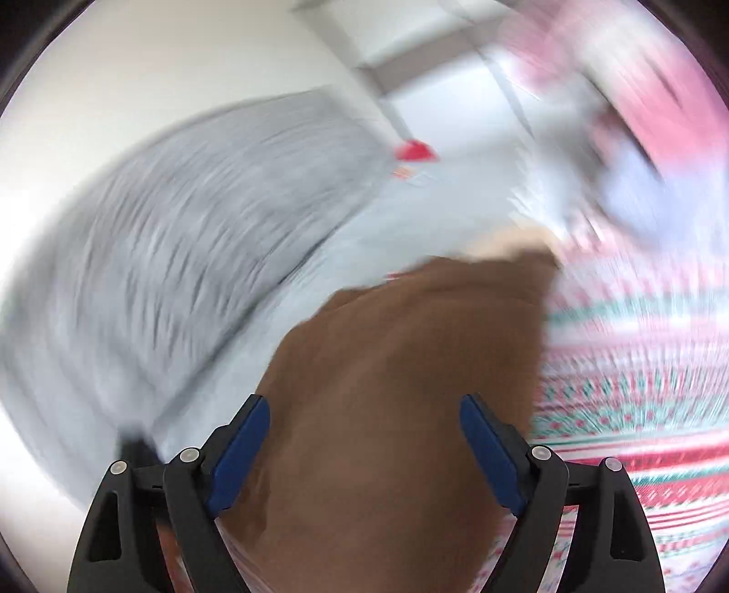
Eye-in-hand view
How far is the grey quilt at pixel [160, 251] from me, looking through this camera?
20.4 inches
More than 80 inches between the camera and the surface at [300, 140]? Reply YES or NO.
NO
Judging by depth only, is the surface at [370, 138] nearer to the viewer than the surface at [402, 88]? Reply YES or NO.
YES
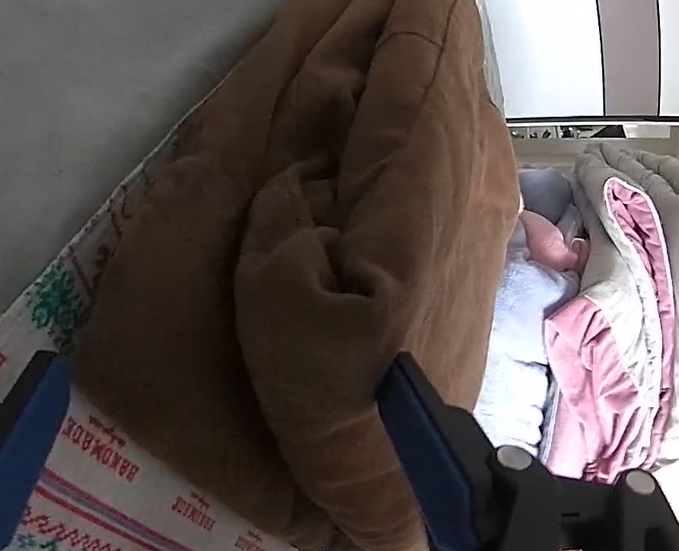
How far is the brown garment at pixel [343, 241] from me, looking through this camera?
5.4 inches
More than 2.6 inches between the camera and the surface at [65, 548]? Reply YES or NO.
YES
Judging by depth only, is the surface at [528, 41] nearer to the viewer than the surface at [29, 47]? Reply YES or NO.
NO
